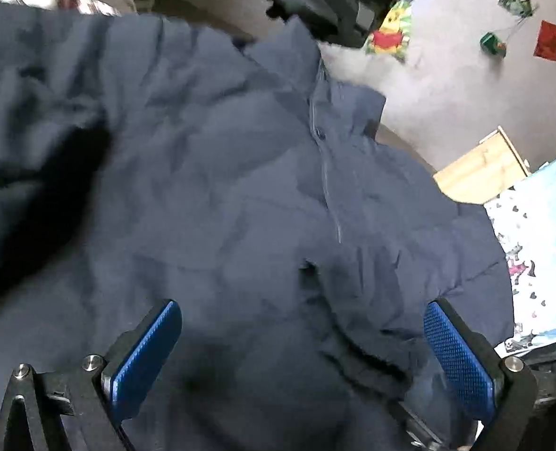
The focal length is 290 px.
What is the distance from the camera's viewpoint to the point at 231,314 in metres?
0.153

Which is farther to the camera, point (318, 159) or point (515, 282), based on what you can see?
point (515, 282)

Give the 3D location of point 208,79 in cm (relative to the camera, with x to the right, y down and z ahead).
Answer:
(-5.7, -11.4, 20.2)

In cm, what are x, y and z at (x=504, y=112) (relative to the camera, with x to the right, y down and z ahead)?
(184.7, -92.1, 169.2)

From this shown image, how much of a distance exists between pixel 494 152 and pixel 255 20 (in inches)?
57.23

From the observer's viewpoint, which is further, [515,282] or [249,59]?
[515,282]

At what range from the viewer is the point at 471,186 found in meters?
1.207

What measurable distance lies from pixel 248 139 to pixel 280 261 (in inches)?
3.68

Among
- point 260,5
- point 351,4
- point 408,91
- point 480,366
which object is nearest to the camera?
point 480,366

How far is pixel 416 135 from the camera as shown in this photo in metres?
1.995

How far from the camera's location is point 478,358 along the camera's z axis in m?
0.064

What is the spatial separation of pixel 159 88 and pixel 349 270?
0.191 metres

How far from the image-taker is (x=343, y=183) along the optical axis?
0.252m

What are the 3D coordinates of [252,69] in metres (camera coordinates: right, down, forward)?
(-0.025, -0.144, 0.238)

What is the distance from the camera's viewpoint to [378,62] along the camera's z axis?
150.9 centimetres

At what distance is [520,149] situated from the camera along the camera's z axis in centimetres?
200.2

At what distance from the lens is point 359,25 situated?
0.644 metres

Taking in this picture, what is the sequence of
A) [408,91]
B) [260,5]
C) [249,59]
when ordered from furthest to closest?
[408,91] → [260,5] → [249,59]

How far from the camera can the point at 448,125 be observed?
6.179ft

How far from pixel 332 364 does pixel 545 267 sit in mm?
1067

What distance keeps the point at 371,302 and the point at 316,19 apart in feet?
2.483

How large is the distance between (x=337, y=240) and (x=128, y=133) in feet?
0.544

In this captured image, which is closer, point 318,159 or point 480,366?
point 480,366
